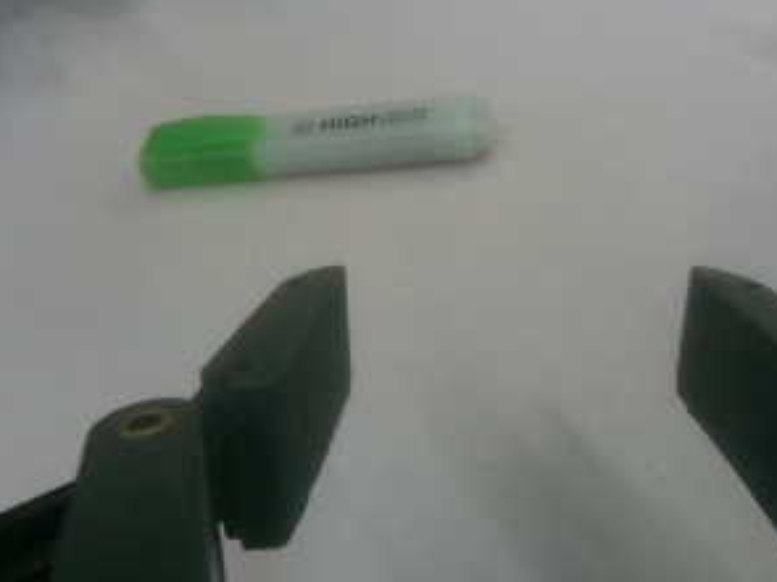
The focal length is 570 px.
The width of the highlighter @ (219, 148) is 2.1 centimeters.
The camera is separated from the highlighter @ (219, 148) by 19.3 centimeters.
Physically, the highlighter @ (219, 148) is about 12.3 centimeters in length.
